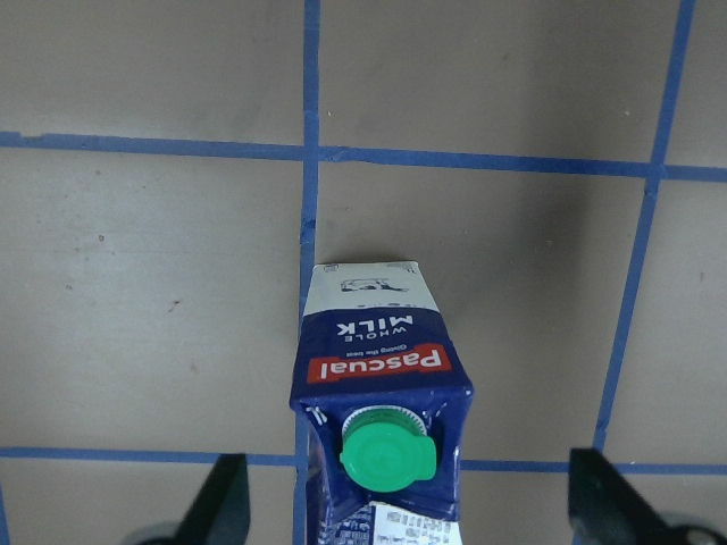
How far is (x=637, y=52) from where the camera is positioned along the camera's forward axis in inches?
13.44

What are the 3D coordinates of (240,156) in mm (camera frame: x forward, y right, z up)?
(352, -87, 76)

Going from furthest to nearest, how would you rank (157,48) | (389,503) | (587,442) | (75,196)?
(587,442) > (75,196) > (157,48) > (389,503)

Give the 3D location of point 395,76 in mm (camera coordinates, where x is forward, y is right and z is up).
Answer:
(341, 17, 125)

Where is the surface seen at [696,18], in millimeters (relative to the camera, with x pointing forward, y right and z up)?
(336, 211, 162)

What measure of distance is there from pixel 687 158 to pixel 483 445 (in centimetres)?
26.1

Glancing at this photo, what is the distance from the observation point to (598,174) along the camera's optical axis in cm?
36.3

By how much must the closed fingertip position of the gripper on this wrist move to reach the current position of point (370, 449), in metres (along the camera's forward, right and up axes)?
(0.035, -0.011, -0.007)

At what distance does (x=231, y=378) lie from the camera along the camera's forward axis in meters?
0.398

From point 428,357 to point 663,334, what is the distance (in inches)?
10.66

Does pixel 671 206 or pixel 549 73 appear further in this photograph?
pixel 671 206

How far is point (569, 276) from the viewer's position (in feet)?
1.260

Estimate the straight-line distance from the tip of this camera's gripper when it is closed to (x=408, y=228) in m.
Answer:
0.229

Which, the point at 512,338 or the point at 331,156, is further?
the point at 512,338

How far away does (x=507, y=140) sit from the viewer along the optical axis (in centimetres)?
35.5

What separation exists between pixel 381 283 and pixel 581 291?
16.8 centimetres

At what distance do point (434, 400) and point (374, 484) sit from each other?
0.039m

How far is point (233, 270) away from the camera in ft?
1.229

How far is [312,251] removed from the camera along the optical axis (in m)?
0.373

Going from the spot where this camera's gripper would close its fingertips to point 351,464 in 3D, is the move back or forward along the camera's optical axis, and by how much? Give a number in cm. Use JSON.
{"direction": "forward", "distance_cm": 3.7}

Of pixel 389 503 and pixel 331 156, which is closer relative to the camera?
pixel 389 503

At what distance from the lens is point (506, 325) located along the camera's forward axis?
393mm

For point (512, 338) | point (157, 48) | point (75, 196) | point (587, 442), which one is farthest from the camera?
point (587, 442)

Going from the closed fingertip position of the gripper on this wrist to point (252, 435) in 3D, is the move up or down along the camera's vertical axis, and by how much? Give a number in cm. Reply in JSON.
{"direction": "down", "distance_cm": 7.1}

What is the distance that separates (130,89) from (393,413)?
0.902 feet

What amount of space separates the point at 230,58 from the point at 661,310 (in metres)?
0.355

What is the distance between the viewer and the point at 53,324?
0.381 m
